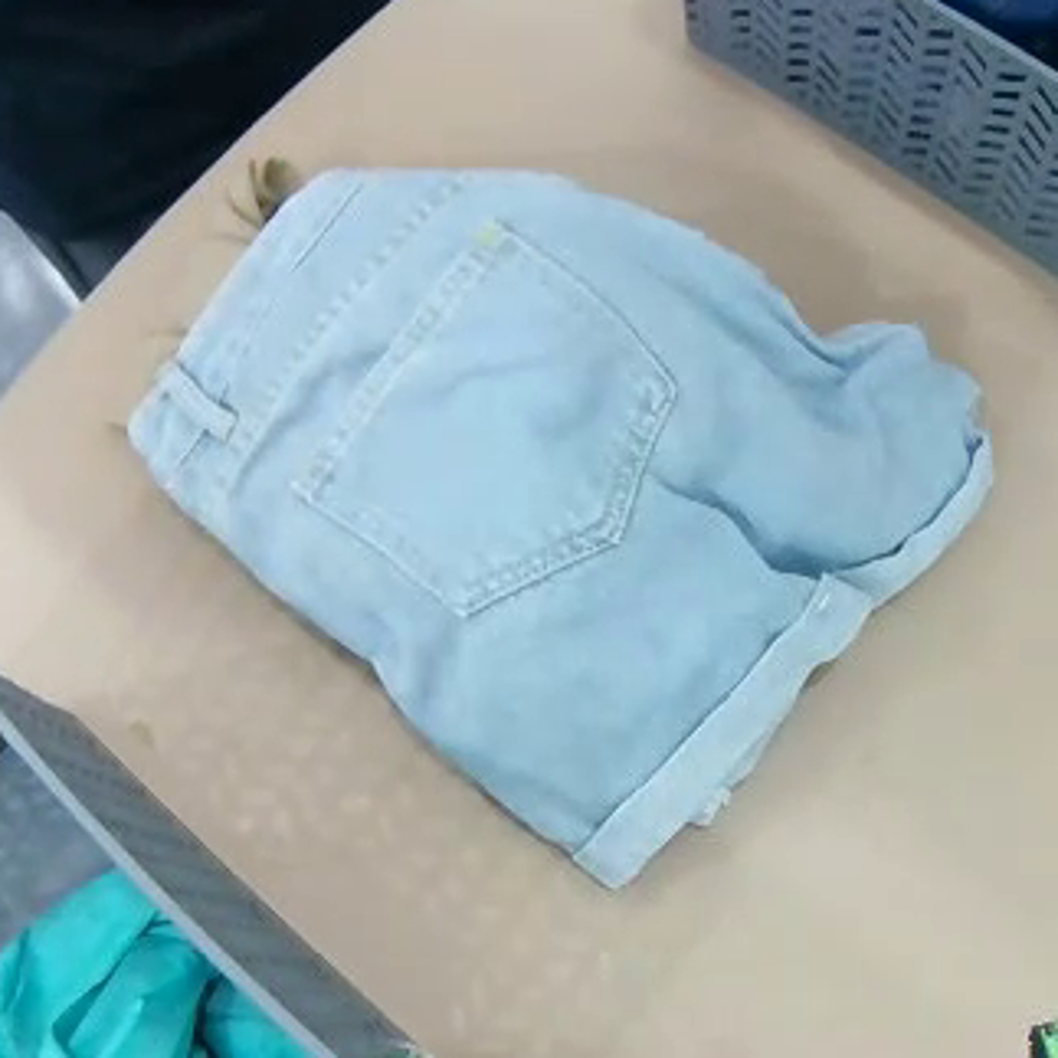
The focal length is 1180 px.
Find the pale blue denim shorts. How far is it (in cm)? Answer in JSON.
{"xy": [502, 427], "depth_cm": 41.8}
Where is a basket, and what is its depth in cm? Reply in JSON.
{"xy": [869, 54], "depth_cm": 46.5}
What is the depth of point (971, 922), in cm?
46.1
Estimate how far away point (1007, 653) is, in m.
0.483
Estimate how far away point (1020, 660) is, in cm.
48.3
